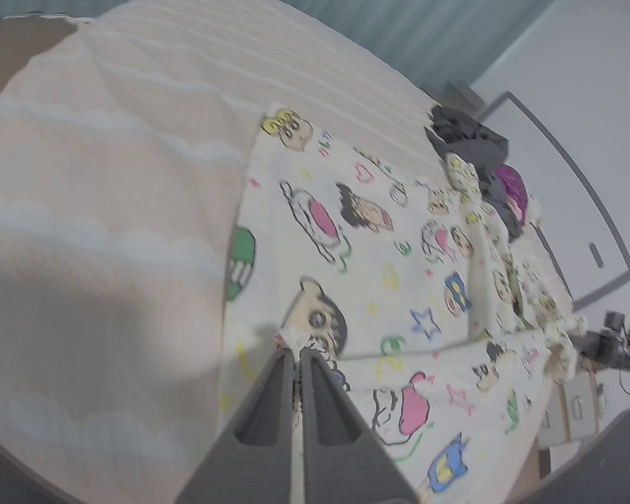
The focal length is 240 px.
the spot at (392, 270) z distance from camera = 18 cm.
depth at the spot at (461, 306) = 22 cm.
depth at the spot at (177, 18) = 21 cm.
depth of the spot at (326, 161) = 20 cm.
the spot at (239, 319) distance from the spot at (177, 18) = 40 cm.
